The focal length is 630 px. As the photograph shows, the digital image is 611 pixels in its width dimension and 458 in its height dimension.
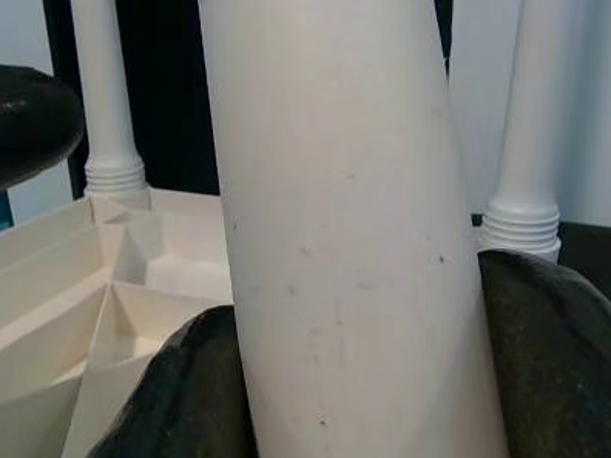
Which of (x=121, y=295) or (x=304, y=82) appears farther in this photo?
(x=121, y=295)

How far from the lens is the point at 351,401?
0.245 feet

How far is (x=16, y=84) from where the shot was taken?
0.111 metres

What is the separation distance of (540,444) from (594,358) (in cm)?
1.2

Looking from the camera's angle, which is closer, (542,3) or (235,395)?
(235,395)

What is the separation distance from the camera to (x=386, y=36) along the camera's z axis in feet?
0.263

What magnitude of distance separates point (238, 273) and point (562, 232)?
1.545ft

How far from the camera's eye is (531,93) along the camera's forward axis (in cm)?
40.8

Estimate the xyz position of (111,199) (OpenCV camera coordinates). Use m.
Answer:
(-0.156, -0.024, 0.505)

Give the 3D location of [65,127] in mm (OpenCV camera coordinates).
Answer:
(-45, -19, 117)

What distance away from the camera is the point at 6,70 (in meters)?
0.113

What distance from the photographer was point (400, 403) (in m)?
0.075

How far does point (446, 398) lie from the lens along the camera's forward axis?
77 mm

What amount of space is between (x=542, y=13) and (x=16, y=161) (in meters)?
0.352

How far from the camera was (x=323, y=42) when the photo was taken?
0.078 metres

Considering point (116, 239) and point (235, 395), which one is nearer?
point (235, 395)

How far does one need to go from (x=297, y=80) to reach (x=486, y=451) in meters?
0.052

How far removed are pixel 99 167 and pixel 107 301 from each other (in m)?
0.172

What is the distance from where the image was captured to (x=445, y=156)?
0.084 m

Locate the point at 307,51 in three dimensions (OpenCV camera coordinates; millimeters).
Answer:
(0, -22, 78)
